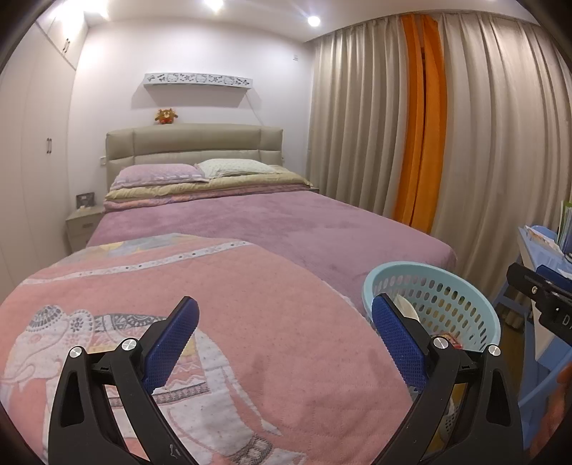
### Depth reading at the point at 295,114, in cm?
250

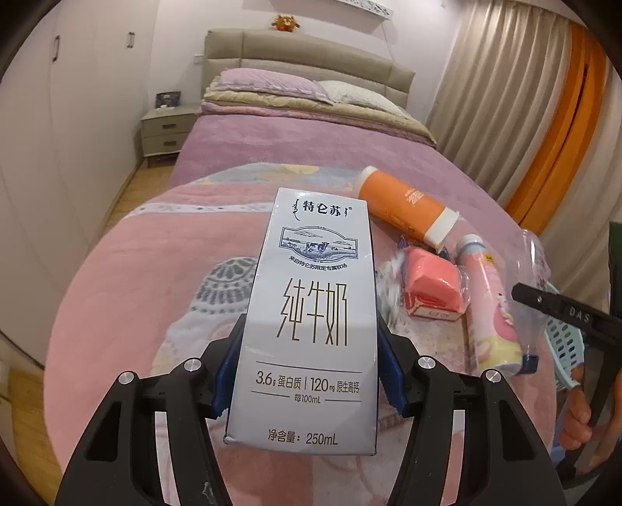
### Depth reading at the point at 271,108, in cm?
119

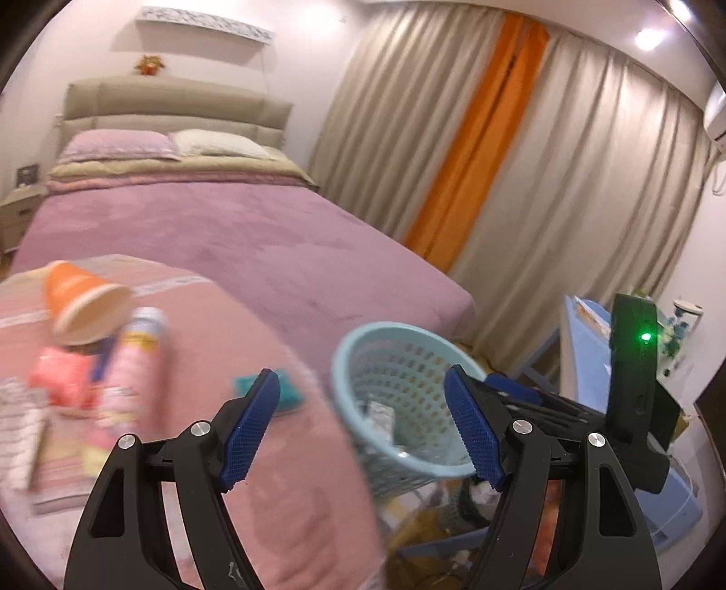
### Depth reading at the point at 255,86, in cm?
168

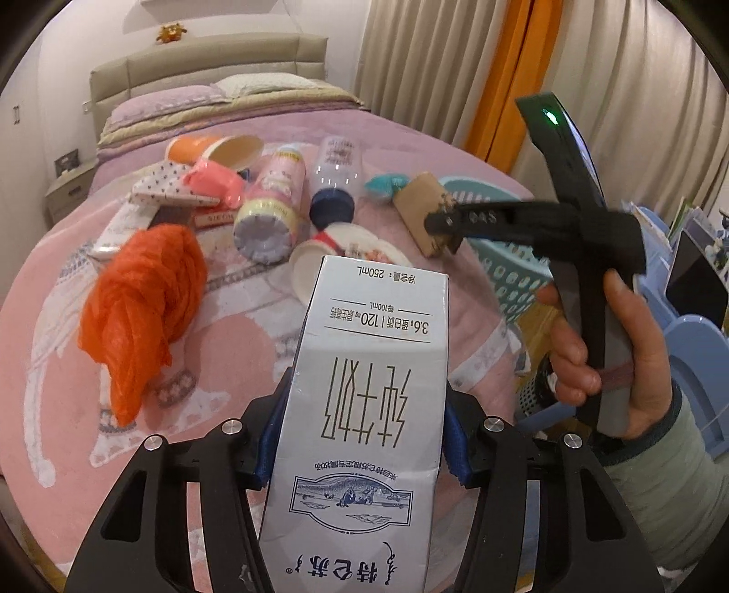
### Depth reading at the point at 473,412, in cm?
9

